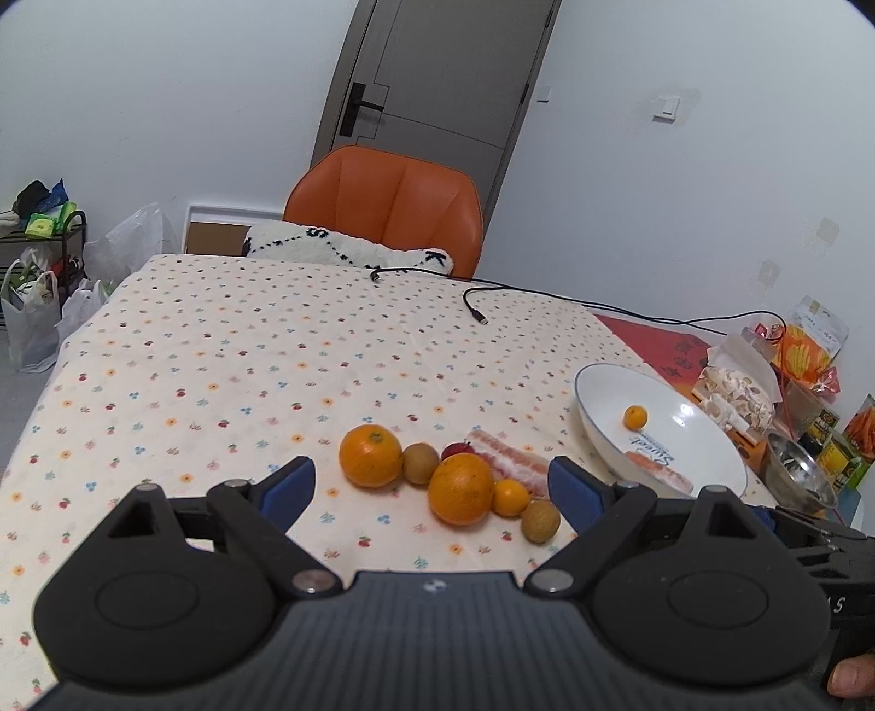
Out of the plate located at (678, 440) and the orange located at (369, 453), the one further from the camera is the plate.
The true width of the orange located at (369, 453) is 0.04 m.
Relative to the camera, the small yellow fruit located at (512, 497) sits at a depth of 0.24 m.
